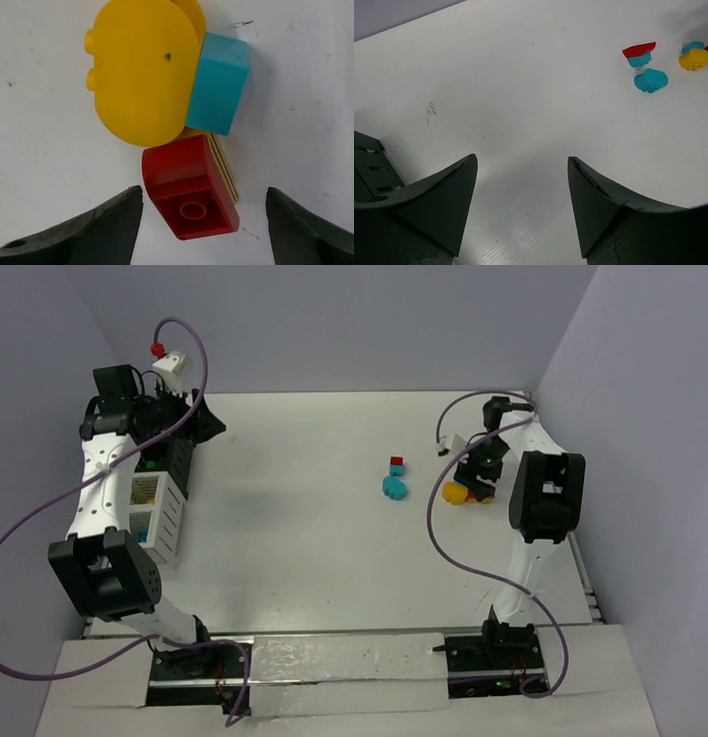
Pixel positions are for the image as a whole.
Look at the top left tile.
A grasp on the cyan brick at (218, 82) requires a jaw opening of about 1.8 cm.
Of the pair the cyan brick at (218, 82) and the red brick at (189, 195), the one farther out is the red brick.
